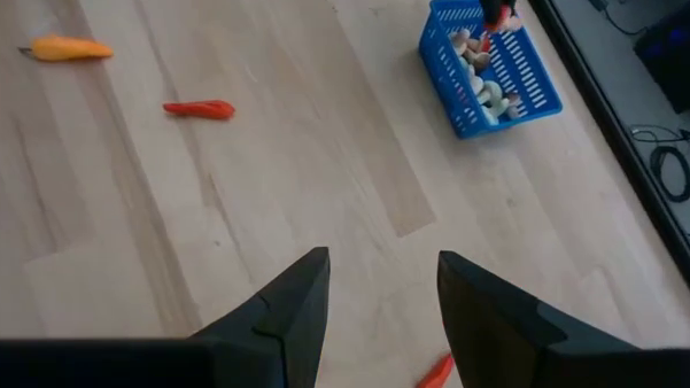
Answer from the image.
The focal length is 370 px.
Looking at the spot at pixel (395, 332) and the spot at pixel (617, 43), the camera sits closer to the spot at pixel (395, 332).
The distance between the lens and the spot at pixel (45, 109) is 11.7 inches.
The camera depth at the spot at pixel (167, 115) is 12.8 inches.
The spot at pixel (434, 25) is at a depth of 15.2 inches.
In camera coordinates, the spot at pixel (687, 168) has a depth of 73.7 inches.
The spot at pixel (645, 60) appears at a camera distance of 80.1 inches.
